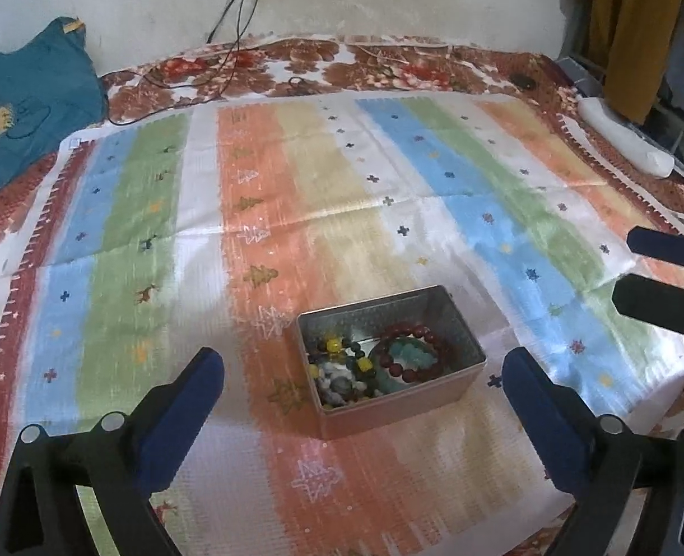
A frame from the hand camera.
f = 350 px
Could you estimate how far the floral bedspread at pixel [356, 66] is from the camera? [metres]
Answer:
I'd say 0.834 metres.
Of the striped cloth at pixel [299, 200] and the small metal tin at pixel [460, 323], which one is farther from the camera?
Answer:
the striped cloth
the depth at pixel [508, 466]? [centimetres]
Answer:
Depth: 24.8 centimetres.
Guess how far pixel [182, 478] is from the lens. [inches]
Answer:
9.1 inches.
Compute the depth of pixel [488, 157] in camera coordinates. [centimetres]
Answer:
I'd say 60.9 centimetres.
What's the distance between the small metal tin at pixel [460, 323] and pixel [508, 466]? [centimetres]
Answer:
Best guess: 14.2 centimetres.
